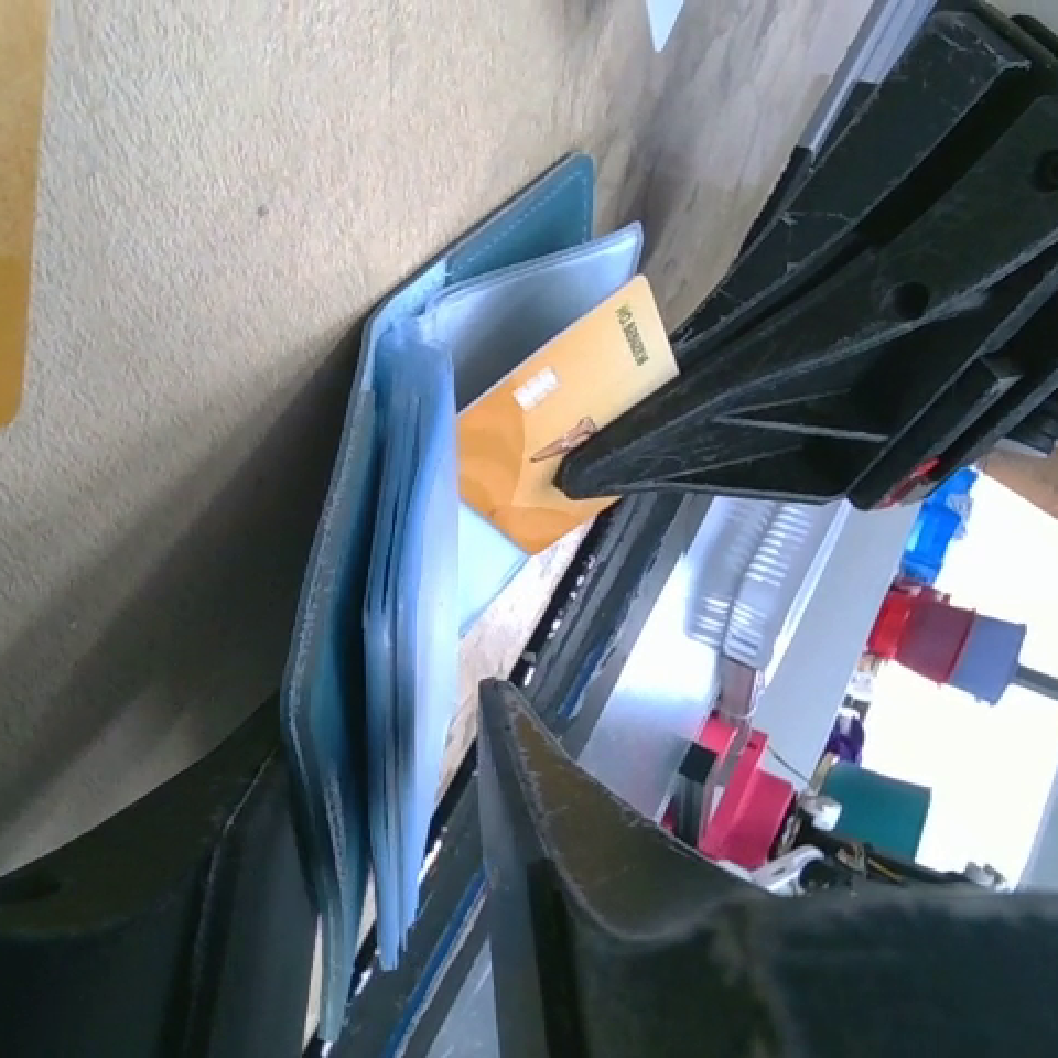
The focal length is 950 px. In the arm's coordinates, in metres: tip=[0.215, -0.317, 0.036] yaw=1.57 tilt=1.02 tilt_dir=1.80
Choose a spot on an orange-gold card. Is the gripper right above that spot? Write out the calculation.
Orange-gold card: pixel (605, 362)
Going straight down, the gripper lands at: (253, 622)
Gap right in the picture ≈ 0.081 m
Gap up in the picture ≈ 0.022 m
Picture right, in the arm's axes = (cos(yaw), sin(yaw)) = (cos(1.57), sin(1.57)) = (0.001, 1.000)
Picture up, in the arm's axes = (-sin(yaw), cos(yaw)) = (-1.000, 0.001)
Move = gap right × picture right + gap up × picture up = 0.081 × (0.001, 1.000) + 0.022 × (-1.000, 0.001) = (-0.022, 0.081) m
Target = tip + move = (0.215, -0.317) + (-0.022, 0.081) = (0.193, -0.236) m
Distance to move = √((-0.022)² + 0.081²) = 0.084 m
Lined up (within 0.02 m)? 0.084 ≥ 0.02, so no
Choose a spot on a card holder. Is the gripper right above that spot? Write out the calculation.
Card holder: pixel (538, 225)
Going straight down, the gripper lands at: (253, 622)
Gap right in the picture ≈ 0.091 m
Gap up in the picture ≈ 0.043 m
Picture right, in the arm's axes = (cos(yaw), sin(yaw)) = (cos(1.57), sin(1.57)) = (0.001, 1.000)
Picture up, in the arm's axes = (-sin(yaw), cos(yaw)) = (-1.000, 0.001)
Move = gap right × picture right + gap up × picture up = 0.091 × (0.001, 1.000) + 0.043 × (-1.000, 0.001) = (-0.043, 0.091) m
Target = tip + move = (0.215, -0.317) + (-0.043, 0.091) = (0.172, -0.226) m
Distance to move = √((-0.043)² + 0.091²) = 0.101 m
Lined up (within 0.02 m)? 0.101 ≥ 0.02, so no
